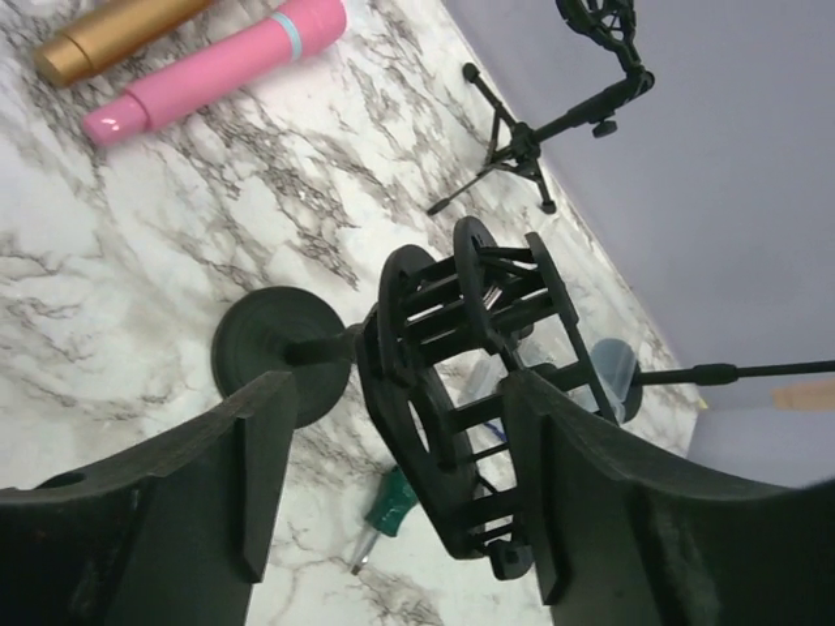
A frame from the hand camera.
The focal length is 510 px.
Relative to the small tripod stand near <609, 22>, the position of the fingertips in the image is lower.
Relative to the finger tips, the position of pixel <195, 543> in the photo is lower.
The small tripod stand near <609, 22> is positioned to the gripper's right.
